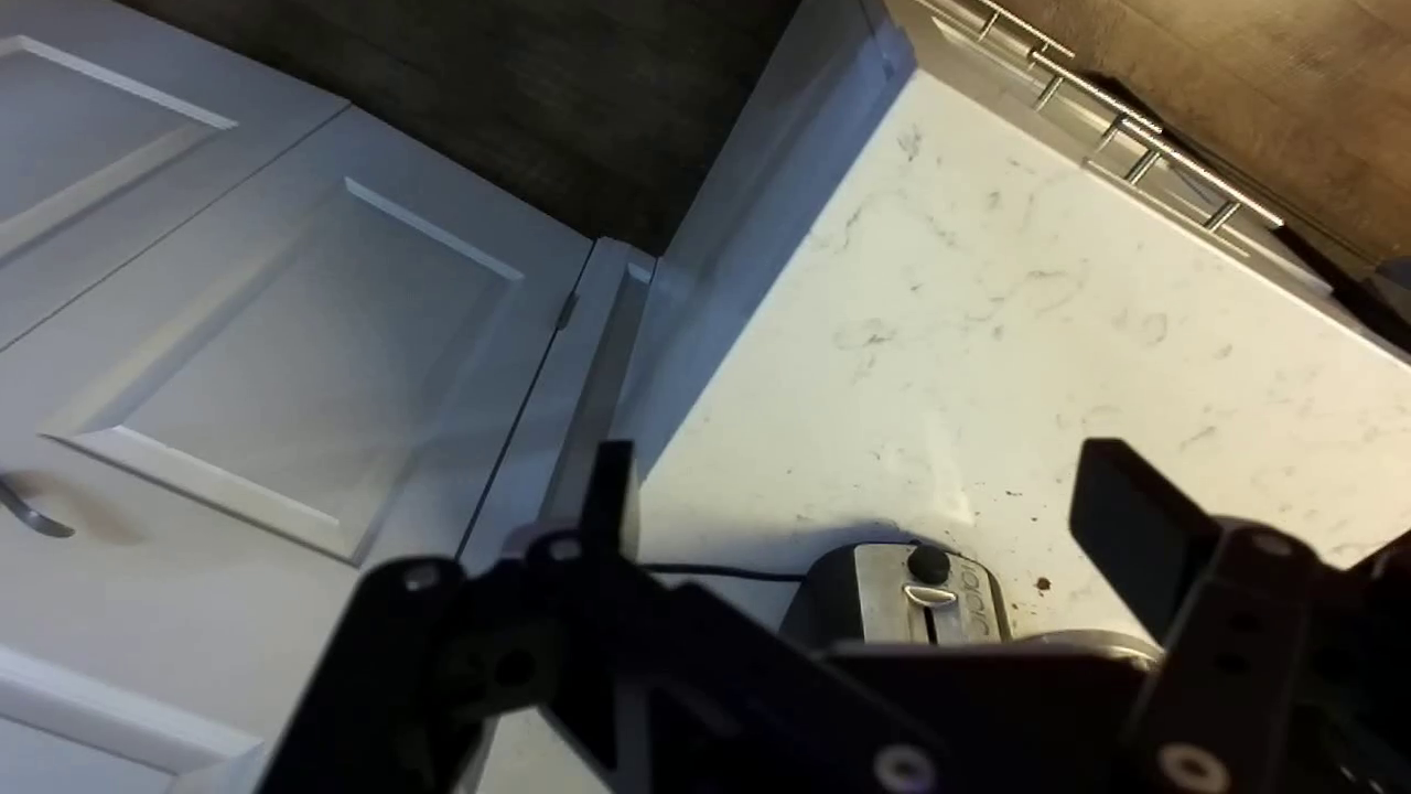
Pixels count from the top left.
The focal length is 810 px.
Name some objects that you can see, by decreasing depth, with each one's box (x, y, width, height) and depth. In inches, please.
- white cabinet: [0, 0, 346, 350], 37.6 in
- white cabinet: [0, 110, 590, 623], 35.3 in
- silver black toaster: [780, 543, 230, 105], 22.0 in

